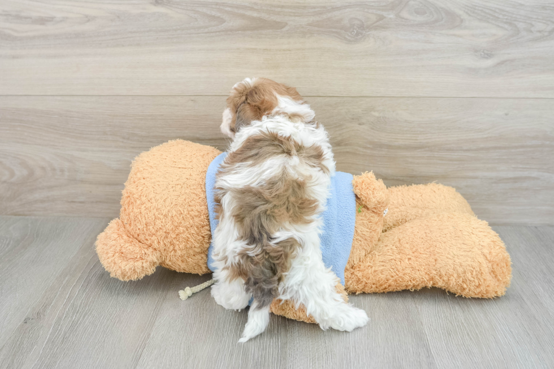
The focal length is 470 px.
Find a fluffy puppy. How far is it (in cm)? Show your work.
Position in the image: (275, 209)
Opposite edges: (263, 80), (265, 326)
Apparent size = √((265 - 263)² + (326 - 80)²) = 246 px
Physical size ≈ 30.3 cm
Depth = focal length · physical size / apparent size = 470 · 30.3 / 246 = 57.9 cm
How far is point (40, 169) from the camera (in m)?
0.836
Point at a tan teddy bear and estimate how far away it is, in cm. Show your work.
Position in the image: (376, 250)
Opposite edges: (121, 211), (509, 256)
Apparent size = √((509 - 121)² + (256 - 211)²) = 391 px
Physical size ≈ 54.4 cm
Depth = focal length · physical size / apparent size = 470 · 54.4 / 391 = 65.4 cm
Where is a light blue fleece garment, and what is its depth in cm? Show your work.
Position in the image: (330, 216)
Opposite edges: (206, 194), (353, 228)
Apparent size = √((353 - 206)² + (228 - 194)²) = 151 px
Physical size ≈ 20.2 cm
Depth = focal length · physical size / apparent size = 470 · 20.2 / 151 = 62.9 cm
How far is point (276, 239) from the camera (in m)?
0.558
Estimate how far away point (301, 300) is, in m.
0.588
